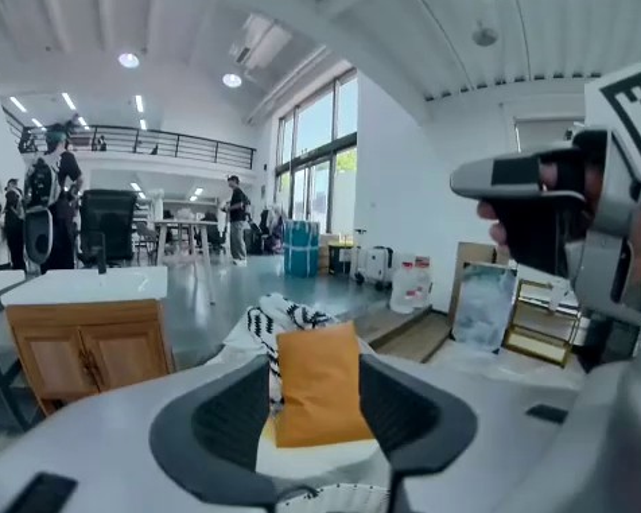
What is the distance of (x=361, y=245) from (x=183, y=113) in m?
6.731

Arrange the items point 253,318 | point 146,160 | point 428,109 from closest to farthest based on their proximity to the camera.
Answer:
1. point 253,318
2. point 428,109
3. point 146,160

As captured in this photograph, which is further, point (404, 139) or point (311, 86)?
point (311, 86)

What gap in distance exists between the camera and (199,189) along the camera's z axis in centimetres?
668.1

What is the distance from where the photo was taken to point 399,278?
218.6cm

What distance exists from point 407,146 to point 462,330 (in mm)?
2639

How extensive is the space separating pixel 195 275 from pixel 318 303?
199.8 cm

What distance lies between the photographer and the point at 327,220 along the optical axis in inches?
181.71

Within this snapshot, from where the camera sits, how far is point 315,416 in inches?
25.64

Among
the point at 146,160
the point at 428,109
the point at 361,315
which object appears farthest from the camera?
the point at 146,160

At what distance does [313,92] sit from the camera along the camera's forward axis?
481.2 cm

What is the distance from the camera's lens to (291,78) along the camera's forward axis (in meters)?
4.470

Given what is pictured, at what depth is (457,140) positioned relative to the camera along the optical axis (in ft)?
7.249

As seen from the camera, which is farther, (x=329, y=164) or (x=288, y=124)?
(x=288, y=124)

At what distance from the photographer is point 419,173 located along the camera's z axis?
8.804 ft

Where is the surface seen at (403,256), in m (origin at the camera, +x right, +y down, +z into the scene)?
(1.105, 0.000, 2.613)

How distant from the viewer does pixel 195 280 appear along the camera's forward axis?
2.530 m

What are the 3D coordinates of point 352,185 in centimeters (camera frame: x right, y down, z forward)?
(67.3, -151.0, 414.2)

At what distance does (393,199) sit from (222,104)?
21.904ft

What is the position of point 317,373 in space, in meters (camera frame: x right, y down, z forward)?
(-0.012, 0.492, 0.784)

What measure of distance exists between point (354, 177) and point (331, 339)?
384.5cm

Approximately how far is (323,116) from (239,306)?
5.089 m
